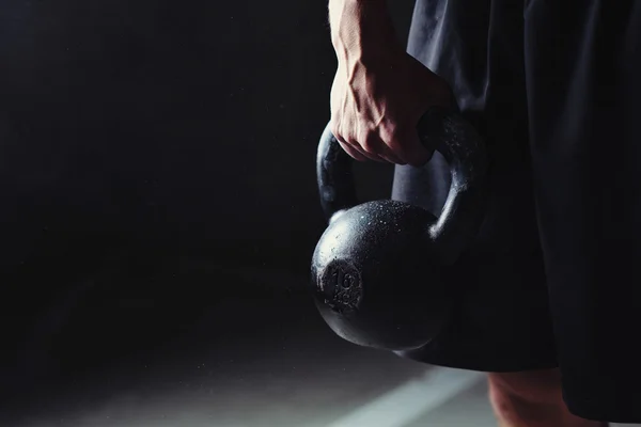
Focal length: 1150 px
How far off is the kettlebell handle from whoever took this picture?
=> 1219 mm
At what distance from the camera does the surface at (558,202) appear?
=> 1151 mm
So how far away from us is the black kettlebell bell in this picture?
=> 1227 mm
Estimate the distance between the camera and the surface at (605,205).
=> 1117 mm
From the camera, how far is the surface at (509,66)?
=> 1230 mm
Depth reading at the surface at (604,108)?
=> 1108 mm
